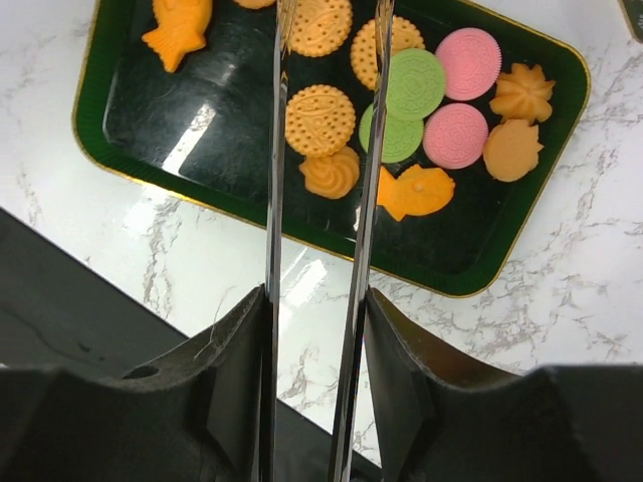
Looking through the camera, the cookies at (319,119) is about 258 millimetres away.
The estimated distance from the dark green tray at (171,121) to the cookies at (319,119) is 107 millimetres.
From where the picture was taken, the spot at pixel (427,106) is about 256 millimetres away.
